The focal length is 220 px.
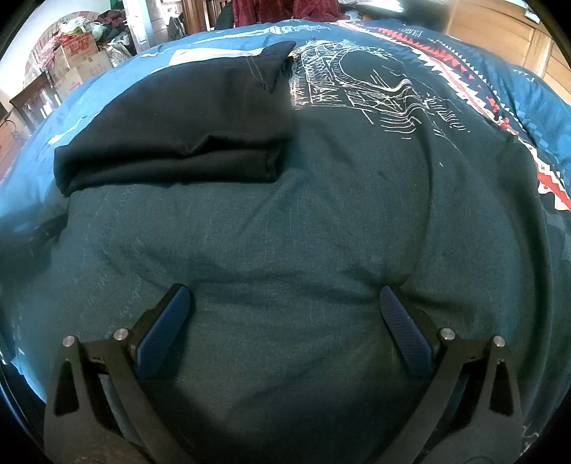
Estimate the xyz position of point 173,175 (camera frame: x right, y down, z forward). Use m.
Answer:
(-0.078, -0.038, 0.140)

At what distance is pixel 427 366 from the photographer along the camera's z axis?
2.00 inches

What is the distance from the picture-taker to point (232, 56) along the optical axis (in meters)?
0.258

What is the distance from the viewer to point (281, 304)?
0.099 m

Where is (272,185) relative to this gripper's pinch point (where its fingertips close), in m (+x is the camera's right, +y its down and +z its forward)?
(-0.007, -0.062, 0.003)

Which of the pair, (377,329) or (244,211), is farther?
(244,211)

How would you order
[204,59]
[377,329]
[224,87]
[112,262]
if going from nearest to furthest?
[377,329]
[112,262]
[224,87]
[204,59]

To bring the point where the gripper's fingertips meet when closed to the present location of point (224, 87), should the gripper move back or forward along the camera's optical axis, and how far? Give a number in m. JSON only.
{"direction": "forward", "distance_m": 0.043}

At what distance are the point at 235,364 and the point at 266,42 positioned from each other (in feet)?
1.749

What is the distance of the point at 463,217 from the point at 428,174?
0.122 ft

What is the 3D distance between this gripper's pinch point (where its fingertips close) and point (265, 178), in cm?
6.9

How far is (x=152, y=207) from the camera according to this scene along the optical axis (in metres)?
0.133

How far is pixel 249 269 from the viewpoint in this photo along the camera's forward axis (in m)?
0.108

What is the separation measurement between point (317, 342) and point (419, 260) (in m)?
0.066

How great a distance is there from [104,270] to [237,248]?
99 millimetres

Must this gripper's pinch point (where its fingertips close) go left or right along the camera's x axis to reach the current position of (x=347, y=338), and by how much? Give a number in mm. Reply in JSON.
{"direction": "right", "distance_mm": 29}

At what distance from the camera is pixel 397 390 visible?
2.70 inches

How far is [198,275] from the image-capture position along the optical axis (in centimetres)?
11.0

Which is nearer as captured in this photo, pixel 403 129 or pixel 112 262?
pixel 112 262

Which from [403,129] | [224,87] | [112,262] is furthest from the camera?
[224,87]

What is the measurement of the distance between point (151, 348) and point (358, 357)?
89 millimetres

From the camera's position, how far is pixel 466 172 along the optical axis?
0.370ft

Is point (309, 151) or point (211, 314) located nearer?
point (211, 314)

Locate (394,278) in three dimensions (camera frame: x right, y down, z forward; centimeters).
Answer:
(5.6, 2.5, 9.9)

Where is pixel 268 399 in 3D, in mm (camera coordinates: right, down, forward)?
(-6, 76, 76)

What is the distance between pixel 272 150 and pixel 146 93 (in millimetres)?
179

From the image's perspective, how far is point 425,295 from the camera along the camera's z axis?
0.089 metres
